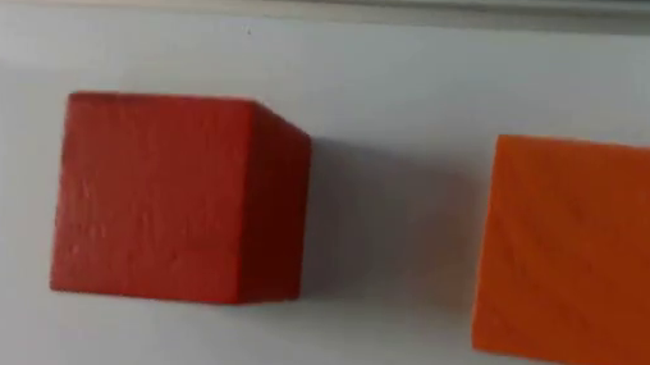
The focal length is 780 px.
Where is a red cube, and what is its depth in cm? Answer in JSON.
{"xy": [175, 196], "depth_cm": 19.5}
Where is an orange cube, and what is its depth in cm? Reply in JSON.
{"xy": [594, 256], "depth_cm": 17.3}
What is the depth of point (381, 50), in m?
0.240
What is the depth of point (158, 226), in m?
0.195
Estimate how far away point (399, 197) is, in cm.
23.7
